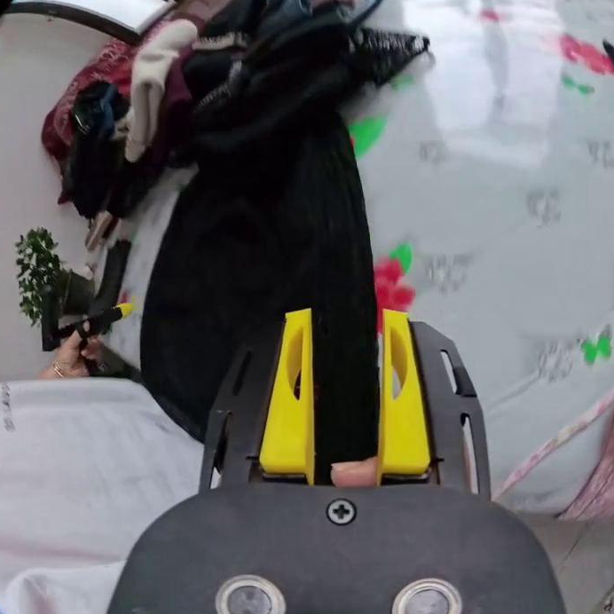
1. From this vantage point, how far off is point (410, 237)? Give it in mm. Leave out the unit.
229
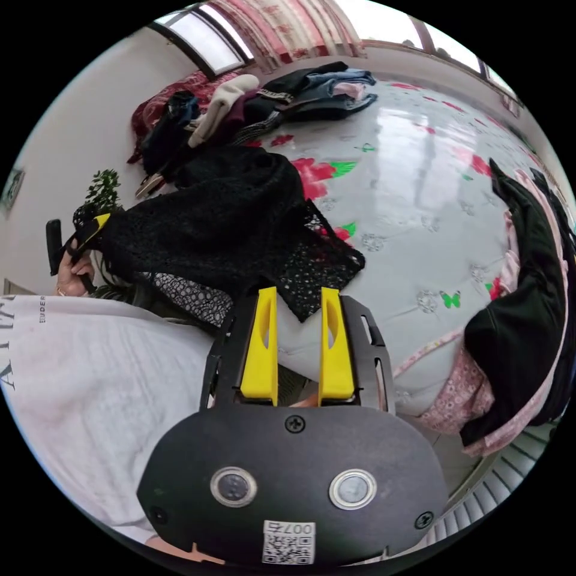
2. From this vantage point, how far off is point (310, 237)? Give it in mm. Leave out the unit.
277
